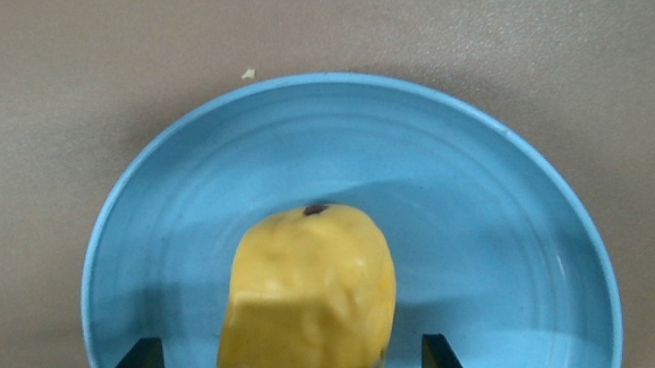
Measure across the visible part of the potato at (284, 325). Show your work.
Real size: about 5.4 cm
Endpoints: (225, 317), (389, 341)
Size in pixels = sqrt((389 - 225)^2 + (341 - 317)^2) = 166 px
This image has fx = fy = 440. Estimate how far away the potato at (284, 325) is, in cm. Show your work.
Depth = focal length * real size / size in pixels = 440 * 5.4 / 166 = 14.3 cm
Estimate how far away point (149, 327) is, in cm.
18.3
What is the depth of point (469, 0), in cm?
15.1
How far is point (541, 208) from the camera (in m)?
0.148
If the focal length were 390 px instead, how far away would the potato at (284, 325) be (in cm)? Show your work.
Depth = focal length * real size / size in pixels = 390 * 5.4 / 166 = 12.7 cm
